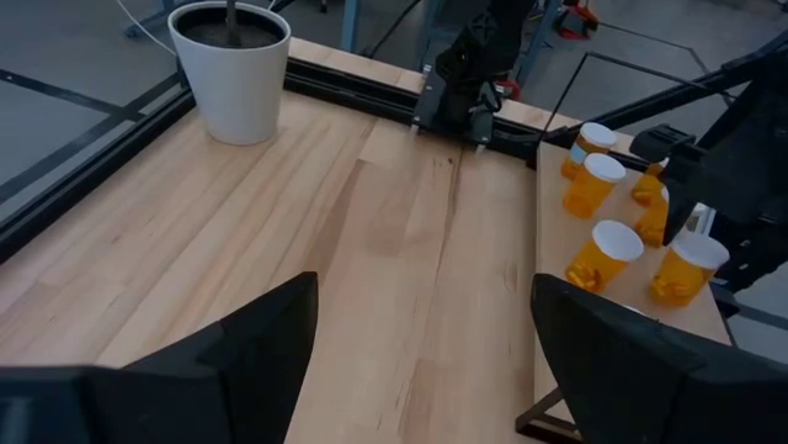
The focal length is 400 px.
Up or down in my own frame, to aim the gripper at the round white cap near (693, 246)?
down
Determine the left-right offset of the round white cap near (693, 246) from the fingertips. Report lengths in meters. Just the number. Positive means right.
0.281
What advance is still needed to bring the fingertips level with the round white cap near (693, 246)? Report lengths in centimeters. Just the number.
26.3
